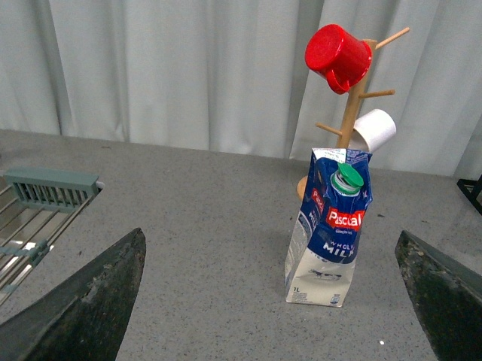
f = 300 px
Ranking the objects by how close they appear to the image's bottom edge, closest first, does the red mug located at (339,56) rank above the cup located at (373,129)? Answer in JSON. Answer: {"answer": "no"}
If you faced the camera, which of your ears, left or right, would be nearer to the cup located at (373,129)? Answer in JSON. Answer: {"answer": "left"}
